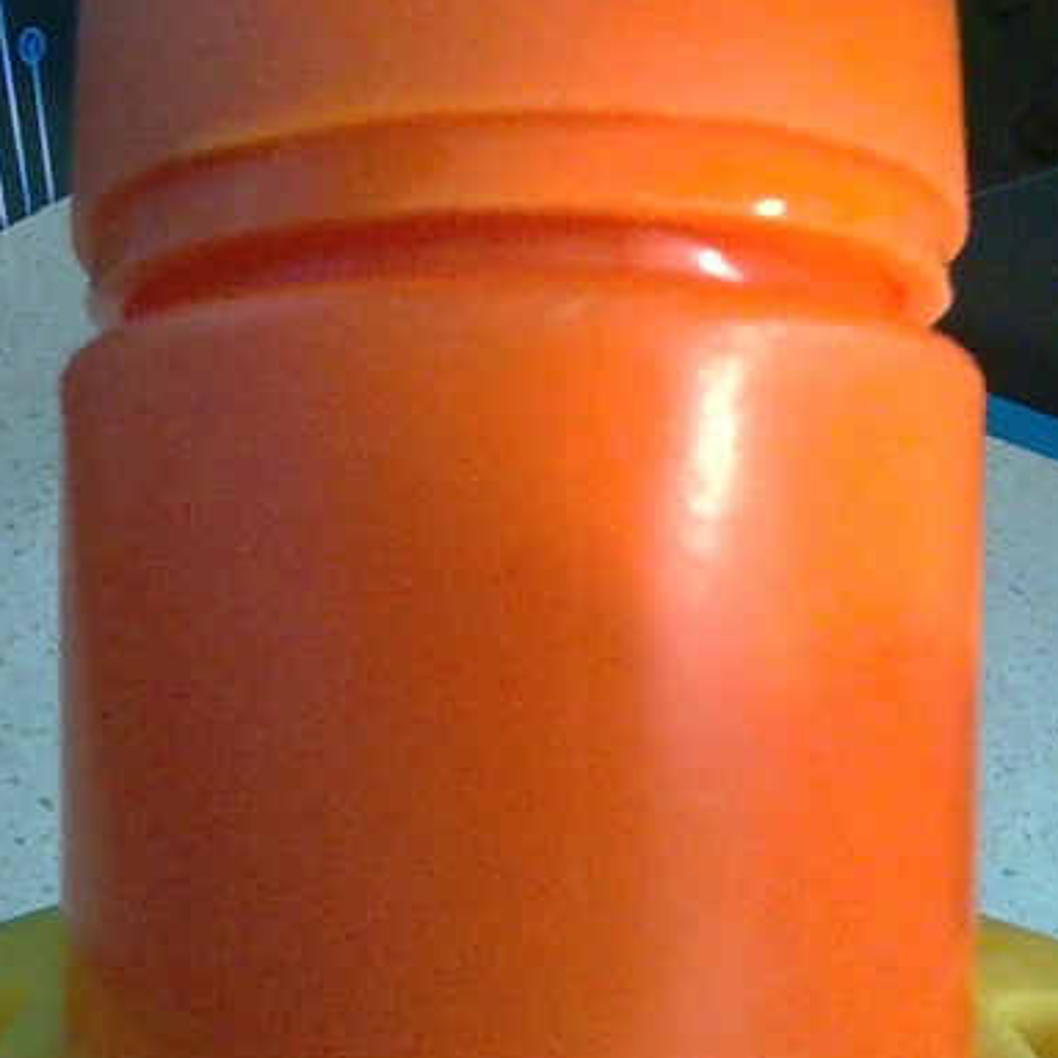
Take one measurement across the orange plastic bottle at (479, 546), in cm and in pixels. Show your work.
Physical size ≈ 4.9 cm
Endpoints: (69, 545), (978, 548)
Apparent size = √((978 - 69)² + (548 - 545)²) = 909 px
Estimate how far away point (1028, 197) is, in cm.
57.2
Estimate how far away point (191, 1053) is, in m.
0.051
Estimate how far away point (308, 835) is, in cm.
4.8
